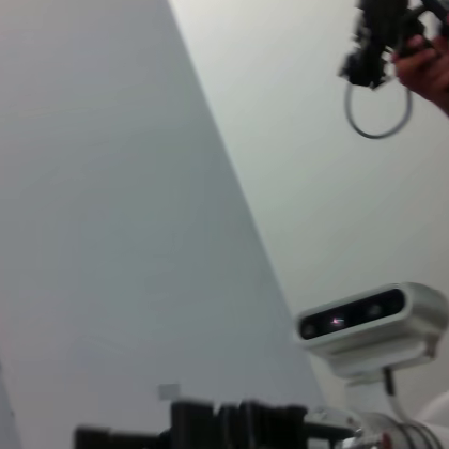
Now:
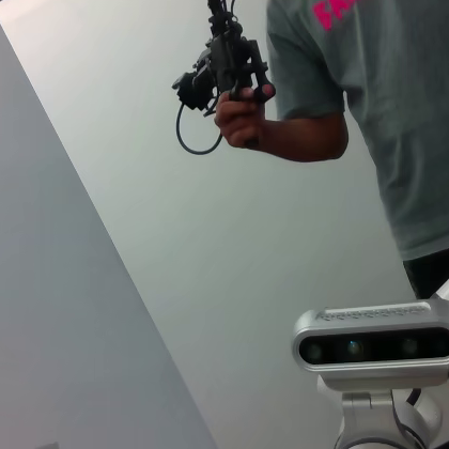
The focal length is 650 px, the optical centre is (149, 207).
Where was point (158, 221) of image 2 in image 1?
[288, 194]
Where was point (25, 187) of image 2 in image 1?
[171, 147]
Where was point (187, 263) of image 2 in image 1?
[313, 239]
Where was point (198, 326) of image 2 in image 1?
[317, 303]
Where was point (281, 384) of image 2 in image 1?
[400, 373]
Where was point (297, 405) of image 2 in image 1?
[414, 397]
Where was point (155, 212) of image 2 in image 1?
[285, 184]
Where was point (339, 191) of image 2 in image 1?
out of view
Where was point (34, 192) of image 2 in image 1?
[179, 153]
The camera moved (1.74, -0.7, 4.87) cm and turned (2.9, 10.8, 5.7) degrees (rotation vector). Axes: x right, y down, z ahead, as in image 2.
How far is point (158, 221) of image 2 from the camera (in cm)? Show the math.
Match in image 1: (288, 194)
Lens distortion: small
Without the rotation = (288, 194) rotated by (-2.9, -10.8, -5.7) degrees = (163, 219)
Parallax in x = 163 - 158 = 5 px, too small to triangulate
Depth by eye ~ 278.1 cm
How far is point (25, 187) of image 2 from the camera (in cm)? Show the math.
Match in image 1: (171, 147)
Lens distortion: small
Without the rotation = (171, 147) rotated by (-2.9, -10.8, -5.7) degrees = (43, 184)
Parallax in x = 43 - 25 = 18 px
Pixels from centre = 43 - 149 = -106 px
Depth = (focal length * move right - pixels from centre * move ahead) / parallax = (650 * 1.74 - (-106) * 4.87) / 18 = (1131 - (-516.22)) / 18 = 1647.22 / 18 = 91.5 cm
